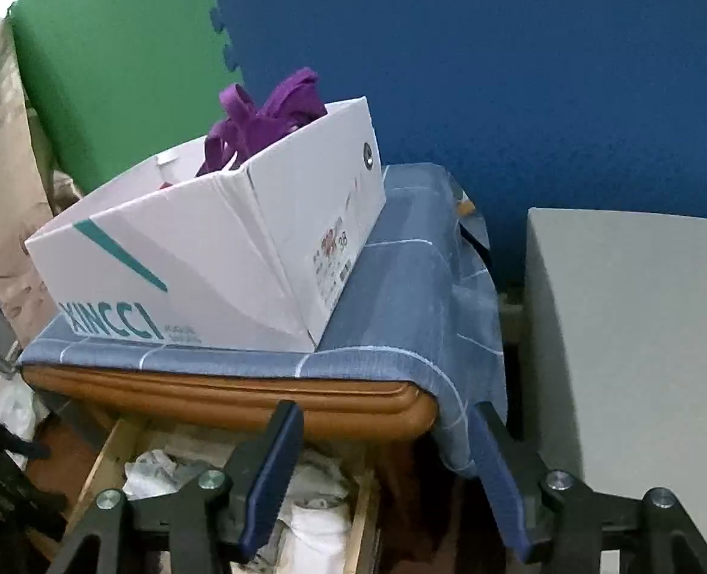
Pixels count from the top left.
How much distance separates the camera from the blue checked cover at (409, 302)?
Roughly 9.3 in from the viewpoint.

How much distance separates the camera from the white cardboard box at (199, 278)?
Roughly 7.7 in from the viewpoint.

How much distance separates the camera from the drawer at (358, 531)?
Roughly 10.1 in from the viewpoint.

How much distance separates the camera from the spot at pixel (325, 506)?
Roughly 11.4 in from the viewpoint.

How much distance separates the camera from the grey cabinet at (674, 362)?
Roughly 6.6 in from the viewpoint.

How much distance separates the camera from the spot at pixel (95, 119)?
Roughly 24.3 in from the viewpoint.

